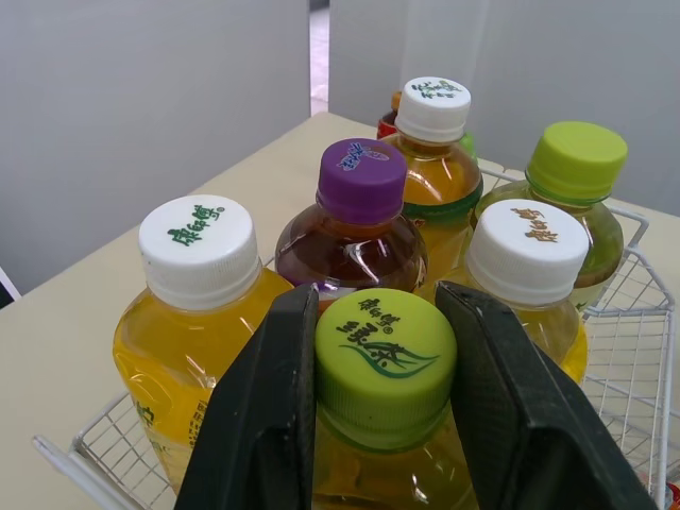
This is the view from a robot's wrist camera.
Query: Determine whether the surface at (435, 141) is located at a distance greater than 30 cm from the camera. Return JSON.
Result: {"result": false}
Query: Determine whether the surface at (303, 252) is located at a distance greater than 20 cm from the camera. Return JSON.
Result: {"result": false}
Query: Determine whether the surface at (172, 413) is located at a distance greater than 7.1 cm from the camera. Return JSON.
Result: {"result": true}
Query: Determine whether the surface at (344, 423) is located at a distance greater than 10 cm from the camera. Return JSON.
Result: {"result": false}
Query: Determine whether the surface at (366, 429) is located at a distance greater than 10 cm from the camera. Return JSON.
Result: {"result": false}
